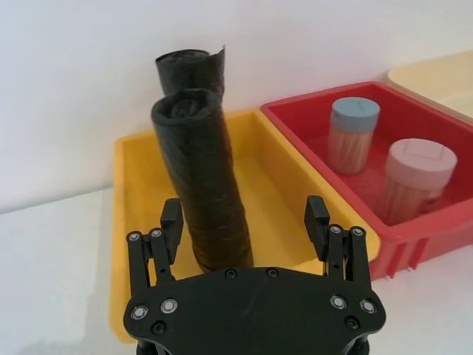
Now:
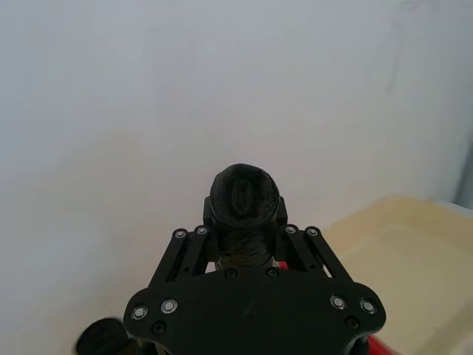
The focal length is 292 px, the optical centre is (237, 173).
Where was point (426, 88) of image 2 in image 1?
out of view
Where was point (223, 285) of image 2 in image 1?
on the gripper
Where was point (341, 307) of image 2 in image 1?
on the gripper
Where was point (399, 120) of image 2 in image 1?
out of view
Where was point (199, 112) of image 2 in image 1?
out of view
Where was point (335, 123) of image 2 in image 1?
out of view
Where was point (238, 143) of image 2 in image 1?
out of view
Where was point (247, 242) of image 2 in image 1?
moved
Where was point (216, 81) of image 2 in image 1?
out of view
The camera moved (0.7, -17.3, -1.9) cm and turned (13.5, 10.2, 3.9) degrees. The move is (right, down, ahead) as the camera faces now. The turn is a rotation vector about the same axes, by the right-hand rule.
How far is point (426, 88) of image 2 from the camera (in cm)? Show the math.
In image 1: out of view, so can't triangulate
Depth by eye ≈ 50.7 cm
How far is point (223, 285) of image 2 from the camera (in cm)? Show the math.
In image 1: it moves with the camera, so can't triangulate
Depth by eye ≈ 11.3 cm
